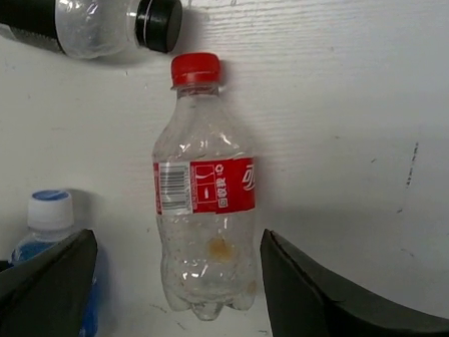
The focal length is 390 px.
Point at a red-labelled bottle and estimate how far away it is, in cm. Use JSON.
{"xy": [201, 155], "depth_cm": 22.9}
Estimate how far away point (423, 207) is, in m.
0.245
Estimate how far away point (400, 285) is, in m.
0.263
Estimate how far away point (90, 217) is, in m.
0.310
